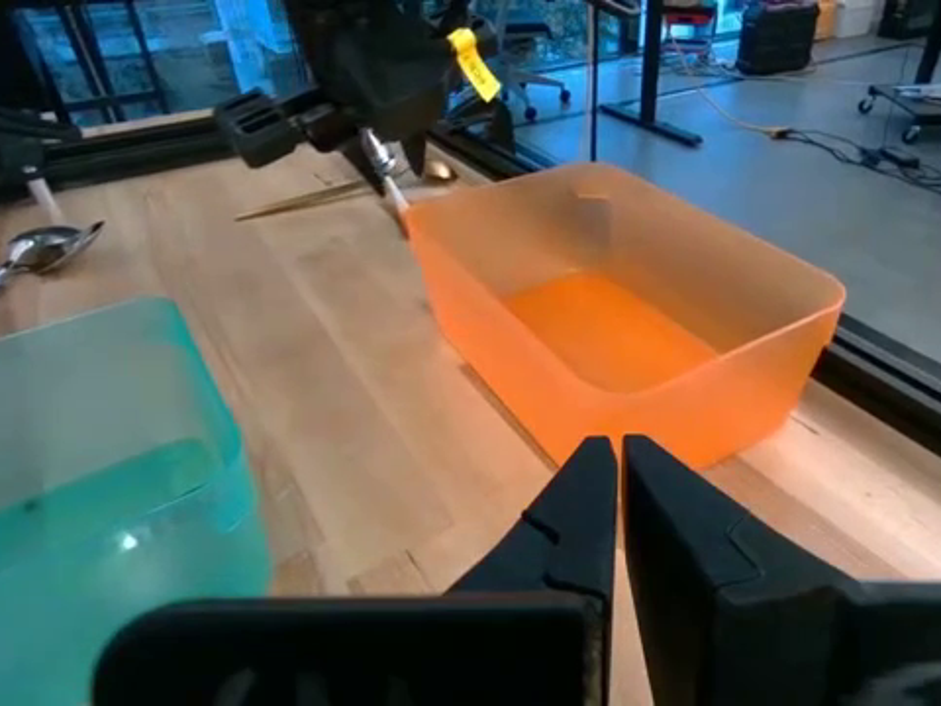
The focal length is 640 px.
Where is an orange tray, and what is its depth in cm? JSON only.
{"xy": [636, 322], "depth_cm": 35.6}
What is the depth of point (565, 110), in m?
3.543
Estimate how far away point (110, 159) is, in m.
0.545
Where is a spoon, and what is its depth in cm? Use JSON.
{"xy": [44, 248], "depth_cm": 42.1}
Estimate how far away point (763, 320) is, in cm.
29.9
